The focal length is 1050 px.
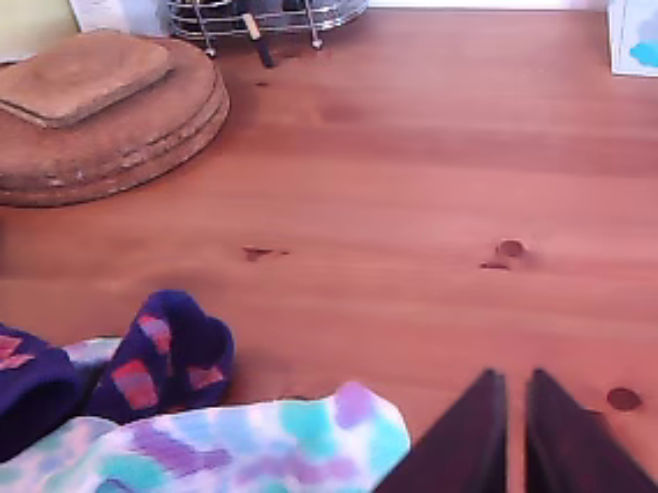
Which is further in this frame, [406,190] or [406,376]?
[406,190]

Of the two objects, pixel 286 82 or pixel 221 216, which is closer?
pixel 221 216

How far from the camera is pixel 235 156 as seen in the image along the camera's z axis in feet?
2.328

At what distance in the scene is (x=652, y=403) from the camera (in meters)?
0.453

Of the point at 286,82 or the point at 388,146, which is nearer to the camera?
the point at 388,146

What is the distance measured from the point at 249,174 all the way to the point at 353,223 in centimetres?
10.0

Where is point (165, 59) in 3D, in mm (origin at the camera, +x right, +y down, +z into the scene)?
(-110, -129, 738)

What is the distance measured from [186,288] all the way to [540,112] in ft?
0.834

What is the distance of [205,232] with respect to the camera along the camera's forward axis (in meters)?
0.642

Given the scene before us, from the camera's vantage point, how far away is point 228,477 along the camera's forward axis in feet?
1.358

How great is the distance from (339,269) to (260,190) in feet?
0.352

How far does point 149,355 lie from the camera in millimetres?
490

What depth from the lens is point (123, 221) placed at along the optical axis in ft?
2.200

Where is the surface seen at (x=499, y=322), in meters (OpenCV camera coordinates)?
(0.084, 0.039, 0.519)

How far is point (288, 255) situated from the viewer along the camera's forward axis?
604mm

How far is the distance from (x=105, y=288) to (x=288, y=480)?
0.780 ft

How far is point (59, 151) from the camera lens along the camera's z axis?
695 millimetres

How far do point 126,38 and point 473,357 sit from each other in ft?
1.318

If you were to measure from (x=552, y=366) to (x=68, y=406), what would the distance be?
21.4cm

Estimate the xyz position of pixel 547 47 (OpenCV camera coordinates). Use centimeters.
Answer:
(16.0, -14.7, 75.4)

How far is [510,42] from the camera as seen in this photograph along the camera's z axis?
0.769 metres

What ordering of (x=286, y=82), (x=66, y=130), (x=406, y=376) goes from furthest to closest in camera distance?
(x=286, y=82), (x=66, y=130), (x=406, y=376)

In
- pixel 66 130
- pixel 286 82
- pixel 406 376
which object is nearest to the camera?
pixel 406 376
